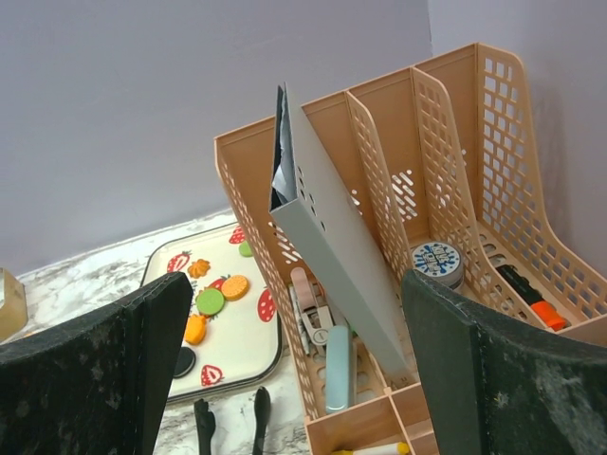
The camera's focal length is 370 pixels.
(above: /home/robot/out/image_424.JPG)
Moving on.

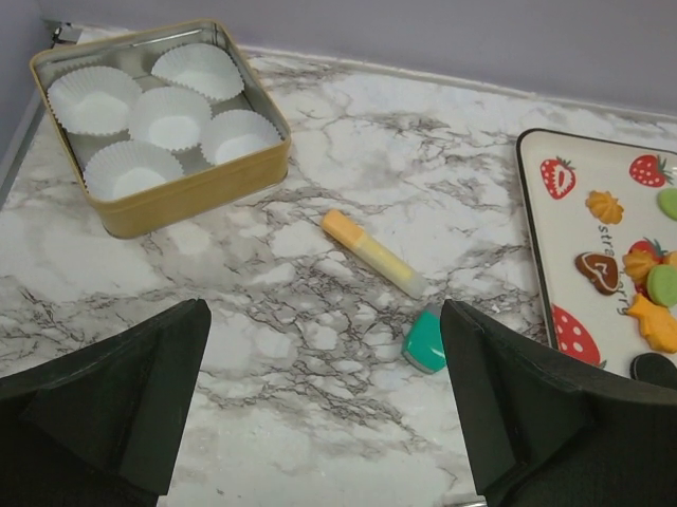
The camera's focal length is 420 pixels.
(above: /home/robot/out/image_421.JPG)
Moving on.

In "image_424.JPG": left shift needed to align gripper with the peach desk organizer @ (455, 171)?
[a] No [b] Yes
a
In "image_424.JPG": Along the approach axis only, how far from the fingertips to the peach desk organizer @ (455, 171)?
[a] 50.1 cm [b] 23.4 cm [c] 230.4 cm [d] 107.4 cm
b
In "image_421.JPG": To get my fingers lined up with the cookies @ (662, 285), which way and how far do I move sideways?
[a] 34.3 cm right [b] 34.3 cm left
a
